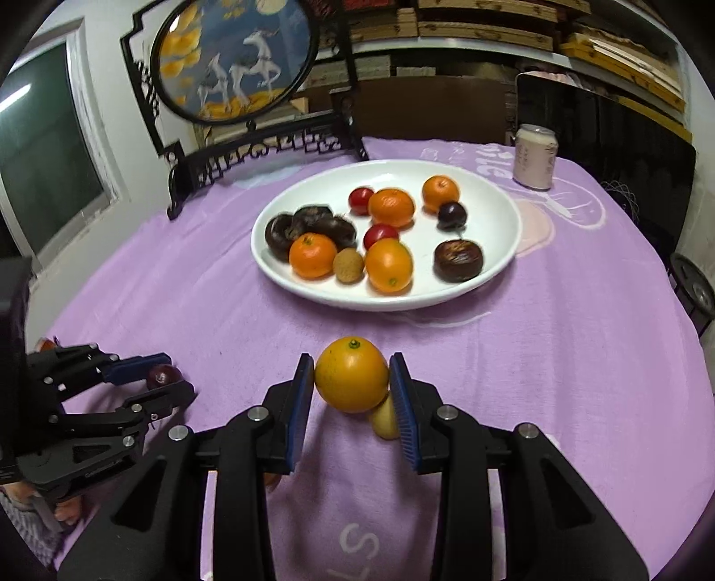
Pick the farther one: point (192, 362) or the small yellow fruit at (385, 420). point (192, 362)
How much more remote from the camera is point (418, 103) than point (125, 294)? 0.597 metres
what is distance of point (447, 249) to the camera 0.197 metres
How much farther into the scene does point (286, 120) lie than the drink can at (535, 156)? 0.133 metres
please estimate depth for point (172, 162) 0.412 metres
